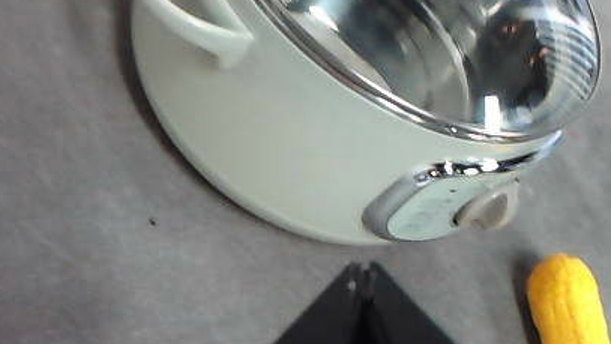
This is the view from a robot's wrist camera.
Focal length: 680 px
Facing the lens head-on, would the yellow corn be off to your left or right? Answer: left
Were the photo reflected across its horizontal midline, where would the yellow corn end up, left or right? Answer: right
